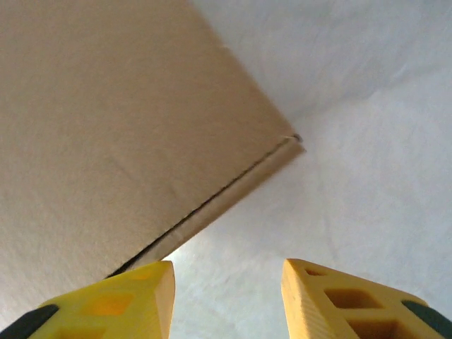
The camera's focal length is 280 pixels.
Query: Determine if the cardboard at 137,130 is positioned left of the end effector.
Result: yes
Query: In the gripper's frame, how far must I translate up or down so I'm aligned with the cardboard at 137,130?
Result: up 35mm
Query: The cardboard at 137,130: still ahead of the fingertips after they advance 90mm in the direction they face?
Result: no
